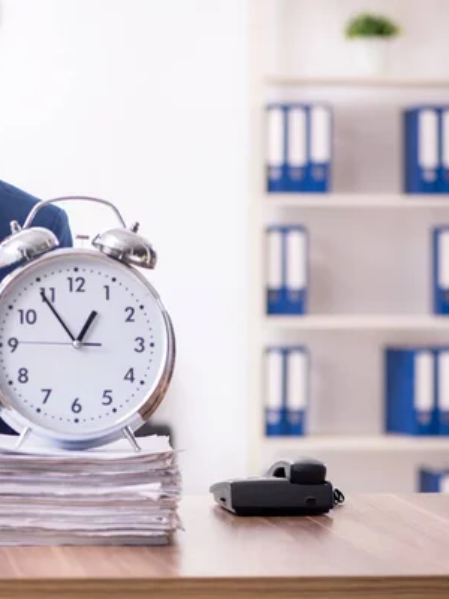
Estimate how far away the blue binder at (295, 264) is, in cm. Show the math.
Edges: (296, 225), (295, 314)
Physical size ≈ 30.4 cm
Size in the image = √((296 - 295)² + (314 - 225)²) = 89 px
Focal length ≈ 1290 px
Distance from the camera = focal length × physical size / size in the image = 1290 × 30.4 / 89 = 440.6 cm
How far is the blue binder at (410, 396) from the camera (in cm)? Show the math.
Edges: (411, 347), (411, 435)
Physical size ≈ 30.0 cm
Size in the image = 435 - 347 = 88 px
Distance from the camera = focal length × physical size / size in the image = 1290 × 30.0 / 88 = 439.8 cm
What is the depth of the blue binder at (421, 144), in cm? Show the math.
Edges: (422, 106), (422, 193)
Physical size ≈ 29.6 cm
Size in the image = 193 - 106 = 87 px
Distance from the camera = focal length × physical size / size in the image = 1290 × 29.6 / 87 = 438.9 cm
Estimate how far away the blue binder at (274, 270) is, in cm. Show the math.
Edges: (275, 226), (274, 314)
Physical size ≈ 30.3 cm
Size in the image = √((275 - 274)² + (314 - 226)²) = 88 px
Distance from the camera = focal length × physical size / size in the image = 1290 × 30.3 / 88 = 444.2 cm
